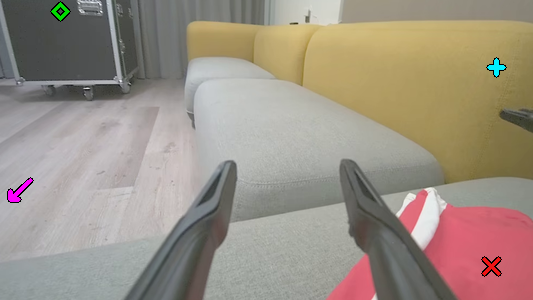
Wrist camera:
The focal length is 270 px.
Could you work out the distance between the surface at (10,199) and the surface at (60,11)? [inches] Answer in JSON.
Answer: {"estimate_in": 60.5}
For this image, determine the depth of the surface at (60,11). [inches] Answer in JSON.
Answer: {"estimate_in": 72.8}
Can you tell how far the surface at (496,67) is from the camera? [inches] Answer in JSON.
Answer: {"estimate_in": 21.5}
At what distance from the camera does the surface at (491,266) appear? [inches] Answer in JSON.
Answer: {"estimate_in": 8.0}
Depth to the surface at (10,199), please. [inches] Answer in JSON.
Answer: {"estimate_in": 37.3}
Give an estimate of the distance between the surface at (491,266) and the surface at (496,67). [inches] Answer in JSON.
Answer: {"estimate_in": 21.9}
